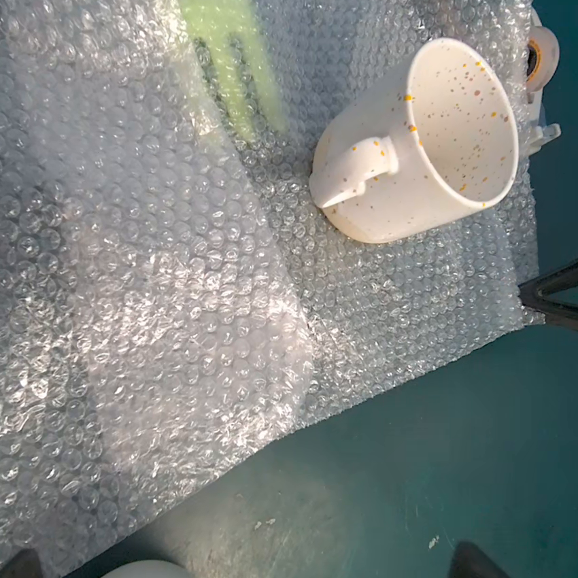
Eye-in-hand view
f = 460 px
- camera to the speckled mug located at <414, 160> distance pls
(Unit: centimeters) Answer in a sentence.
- The camera sees the speckled mug located at <414, 160> at a depth of 23.5 centimeters.
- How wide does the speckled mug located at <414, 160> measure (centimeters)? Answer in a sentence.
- The breadth of the speckled mug located at <414, 160> is about 8.3 centimeters.
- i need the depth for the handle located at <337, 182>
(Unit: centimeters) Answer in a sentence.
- The handle located at <337, 182> sits 26.1 centimeters from the camera.
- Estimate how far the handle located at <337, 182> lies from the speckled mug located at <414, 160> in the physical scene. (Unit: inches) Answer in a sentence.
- The speckled mug located at <414, 160> and the handle located at <337, 182> are 1.7 inches apart.
